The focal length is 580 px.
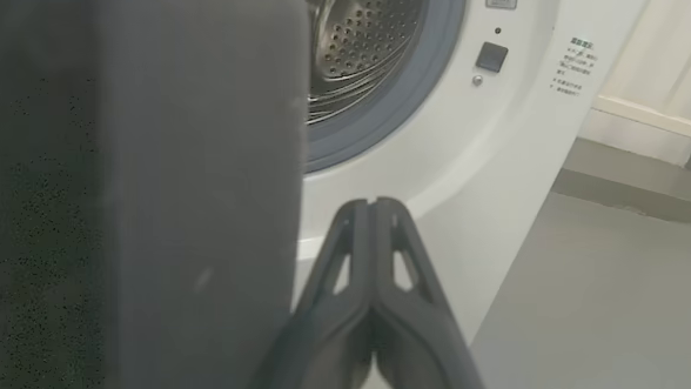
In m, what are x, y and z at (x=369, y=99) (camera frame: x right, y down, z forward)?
(0.020, -0.078, 0.473)

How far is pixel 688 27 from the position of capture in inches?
49.29

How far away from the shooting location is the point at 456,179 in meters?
0.49

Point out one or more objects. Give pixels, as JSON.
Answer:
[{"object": "door", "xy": [105, 172]}]

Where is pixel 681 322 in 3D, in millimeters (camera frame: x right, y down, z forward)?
(615, 237, 1052)

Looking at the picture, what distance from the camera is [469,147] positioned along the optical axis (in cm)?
48.5

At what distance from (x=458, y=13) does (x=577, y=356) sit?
2.176ft

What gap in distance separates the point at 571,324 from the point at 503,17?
0.68 meters

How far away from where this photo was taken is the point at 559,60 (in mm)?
433

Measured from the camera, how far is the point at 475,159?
1.588ft

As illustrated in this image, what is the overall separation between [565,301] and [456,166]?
0.63 m

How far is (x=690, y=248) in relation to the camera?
131.0 centimetres

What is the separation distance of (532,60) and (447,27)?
0.07 m

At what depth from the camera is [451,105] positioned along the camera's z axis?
46.8 cm

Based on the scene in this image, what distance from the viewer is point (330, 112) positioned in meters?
0.49
